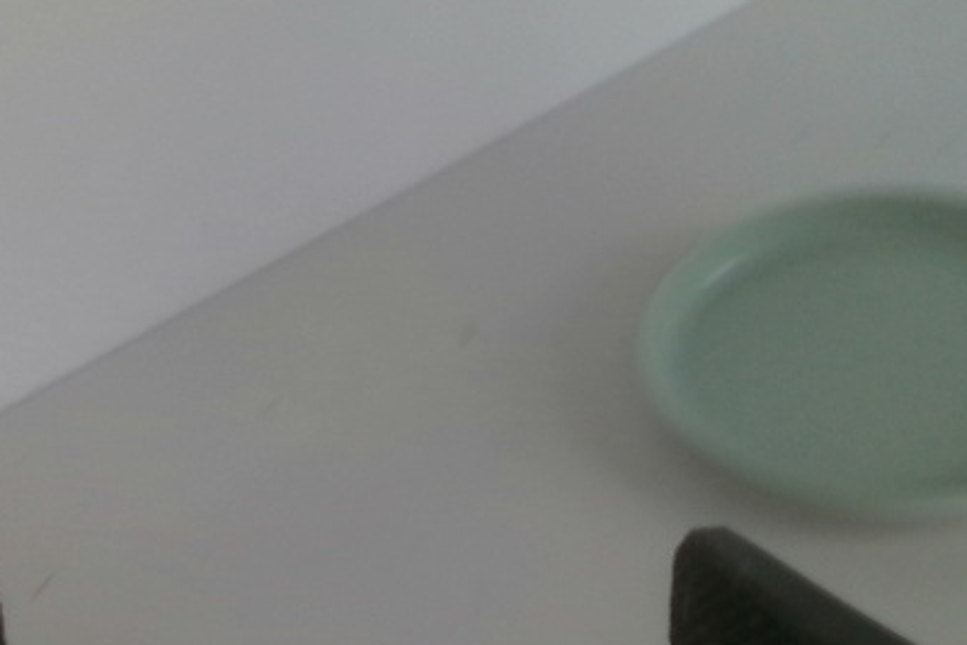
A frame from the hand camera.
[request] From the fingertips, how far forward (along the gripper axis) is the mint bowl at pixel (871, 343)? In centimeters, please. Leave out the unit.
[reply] 34.2
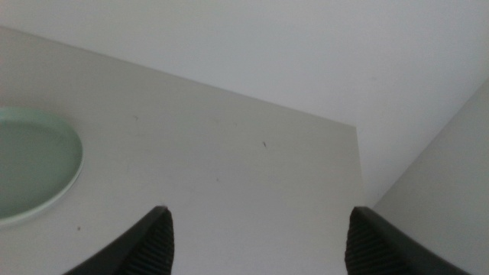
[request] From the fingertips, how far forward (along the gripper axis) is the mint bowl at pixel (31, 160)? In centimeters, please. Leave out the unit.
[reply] 30.6
